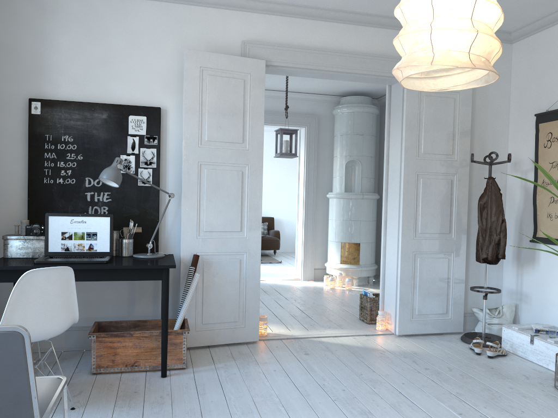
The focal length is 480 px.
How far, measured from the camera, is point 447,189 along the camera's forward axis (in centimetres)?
440

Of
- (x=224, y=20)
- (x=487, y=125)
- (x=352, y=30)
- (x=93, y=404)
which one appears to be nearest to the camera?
(x=93, y=404)

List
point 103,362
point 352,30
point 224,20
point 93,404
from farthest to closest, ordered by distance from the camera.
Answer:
point 352,30
point 224,20
point 103,362
point 93,404

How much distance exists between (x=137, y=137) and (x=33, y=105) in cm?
77

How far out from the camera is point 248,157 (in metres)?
3.94

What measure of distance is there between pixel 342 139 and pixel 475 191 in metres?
2.73

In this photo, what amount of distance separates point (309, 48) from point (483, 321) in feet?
9.22

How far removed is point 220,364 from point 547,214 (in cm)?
299

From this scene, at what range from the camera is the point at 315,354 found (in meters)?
3.78

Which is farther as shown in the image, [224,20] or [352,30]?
[352,30]

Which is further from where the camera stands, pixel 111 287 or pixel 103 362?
pixel 111 287

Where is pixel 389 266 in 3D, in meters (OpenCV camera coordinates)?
(1.04, 0.46, 4.53)

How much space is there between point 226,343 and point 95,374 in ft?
3.47

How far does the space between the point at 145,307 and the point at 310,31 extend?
2682mm

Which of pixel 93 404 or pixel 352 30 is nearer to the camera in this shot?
pixel 93 404

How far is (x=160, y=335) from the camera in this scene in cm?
333

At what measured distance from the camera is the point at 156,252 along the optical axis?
151 inches

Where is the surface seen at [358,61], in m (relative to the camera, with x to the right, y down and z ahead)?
(0.69, -1.36, 4.20)

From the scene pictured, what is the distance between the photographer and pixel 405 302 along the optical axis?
4340mm

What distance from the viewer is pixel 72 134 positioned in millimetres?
3650

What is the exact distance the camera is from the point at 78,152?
366cm

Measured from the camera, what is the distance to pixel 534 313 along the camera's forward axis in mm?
4276

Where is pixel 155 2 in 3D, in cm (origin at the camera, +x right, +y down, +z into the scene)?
(-97, -170, 381)
